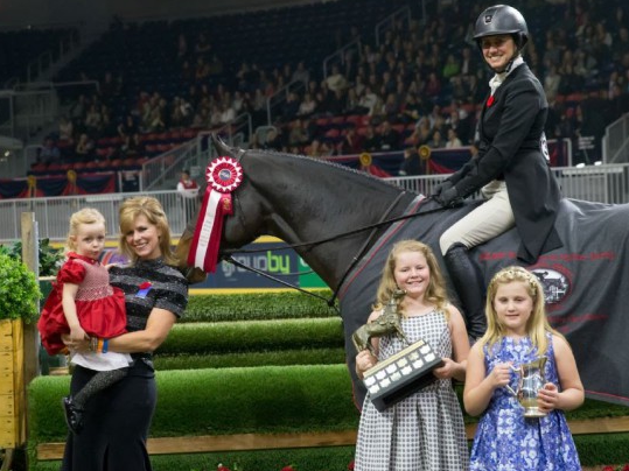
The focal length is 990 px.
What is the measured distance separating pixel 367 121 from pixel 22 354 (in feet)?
47.7

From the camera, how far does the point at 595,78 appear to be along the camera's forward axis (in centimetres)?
1801

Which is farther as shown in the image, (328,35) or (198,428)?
(328,35)

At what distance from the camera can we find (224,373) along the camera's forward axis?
5243mm

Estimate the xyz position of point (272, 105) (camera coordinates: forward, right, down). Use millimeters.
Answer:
(21408, -910, -2819)

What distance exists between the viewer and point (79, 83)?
24327mm

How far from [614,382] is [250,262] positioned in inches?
365

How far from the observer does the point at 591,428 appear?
5223 millimetres

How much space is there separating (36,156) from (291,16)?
22.6 feet

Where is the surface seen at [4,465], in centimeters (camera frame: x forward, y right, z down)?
(509, -160, 119)

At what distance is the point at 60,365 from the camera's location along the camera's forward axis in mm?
5981

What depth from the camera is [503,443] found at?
3.30 meters

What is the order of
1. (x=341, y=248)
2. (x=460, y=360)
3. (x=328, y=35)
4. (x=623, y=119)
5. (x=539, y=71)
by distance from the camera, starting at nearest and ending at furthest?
(x=460, y=360) → (x=341, y=248) → (x=623, y=119) → (x=539, y=71) → (x=328, y=35)

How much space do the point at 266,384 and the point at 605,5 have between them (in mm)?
15934

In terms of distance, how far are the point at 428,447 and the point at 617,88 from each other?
14.8m

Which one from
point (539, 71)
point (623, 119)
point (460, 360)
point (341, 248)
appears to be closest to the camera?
point (460, 360)

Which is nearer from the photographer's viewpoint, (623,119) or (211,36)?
(623,119)

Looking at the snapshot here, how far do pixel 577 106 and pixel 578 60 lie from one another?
5.26ft

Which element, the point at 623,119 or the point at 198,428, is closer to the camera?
the point at 198,428

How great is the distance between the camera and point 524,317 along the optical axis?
3.31 m

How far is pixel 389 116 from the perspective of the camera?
1907cm

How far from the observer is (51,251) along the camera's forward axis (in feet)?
23.1

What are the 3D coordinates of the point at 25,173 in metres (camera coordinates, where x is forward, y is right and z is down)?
(21.68, -6.36, -1.37)
